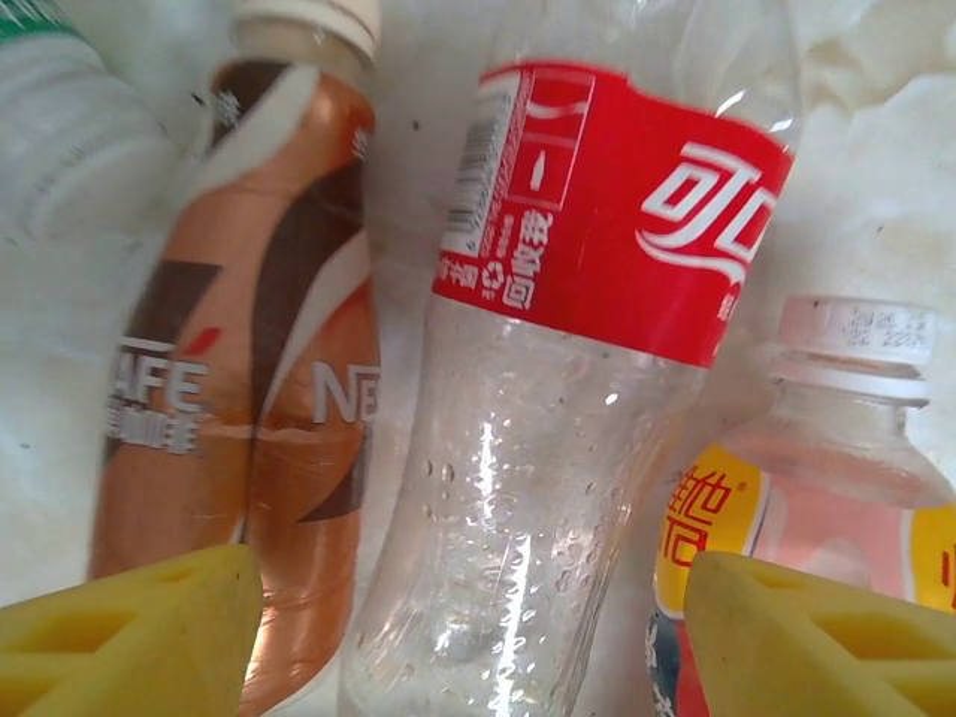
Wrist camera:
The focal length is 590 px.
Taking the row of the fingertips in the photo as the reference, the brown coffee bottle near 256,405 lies above it.
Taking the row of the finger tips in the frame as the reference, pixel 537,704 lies below it.
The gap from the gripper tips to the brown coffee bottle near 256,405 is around 5.3 centimeters.
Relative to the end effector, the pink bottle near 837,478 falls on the right.
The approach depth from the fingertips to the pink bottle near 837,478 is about 2.4 centimeters.
